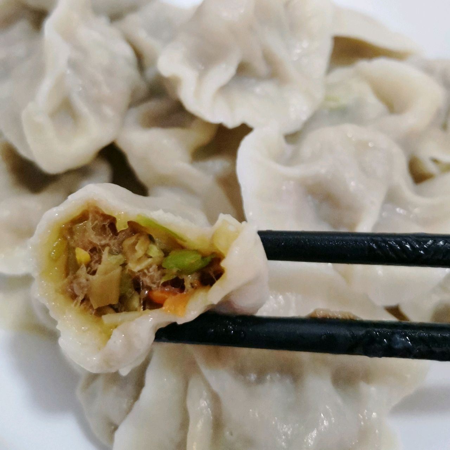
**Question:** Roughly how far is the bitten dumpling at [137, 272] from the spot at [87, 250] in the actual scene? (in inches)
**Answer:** 0.4 inches

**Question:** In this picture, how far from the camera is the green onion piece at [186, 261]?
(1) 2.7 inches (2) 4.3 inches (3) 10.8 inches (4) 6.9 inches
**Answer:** (2)

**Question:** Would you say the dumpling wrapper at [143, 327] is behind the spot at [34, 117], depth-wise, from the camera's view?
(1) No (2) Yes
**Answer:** (1)

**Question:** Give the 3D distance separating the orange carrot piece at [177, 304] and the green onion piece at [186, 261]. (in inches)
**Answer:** 0.3 inches

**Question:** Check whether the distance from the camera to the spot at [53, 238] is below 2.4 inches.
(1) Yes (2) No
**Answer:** (2)

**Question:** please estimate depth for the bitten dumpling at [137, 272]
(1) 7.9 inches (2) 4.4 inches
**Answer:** (2)

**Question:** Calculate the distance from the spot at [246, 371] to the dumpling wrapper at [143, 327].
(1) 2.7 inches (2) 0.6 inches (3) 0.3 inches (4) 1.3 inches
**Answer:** (4)

